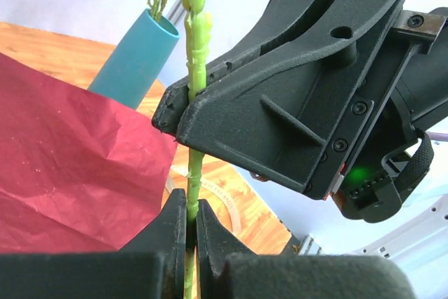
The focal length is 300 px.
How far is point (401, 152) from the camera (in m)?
0.230
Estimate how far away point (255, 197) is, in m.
0.772
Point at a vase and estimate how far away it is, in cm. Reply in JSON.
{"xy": [127, 76], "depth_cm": 51.6}
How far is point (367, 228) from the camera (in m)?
0.756
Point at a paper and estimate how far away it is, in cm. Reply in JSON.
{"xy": [31, 164], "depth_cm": 41.6}
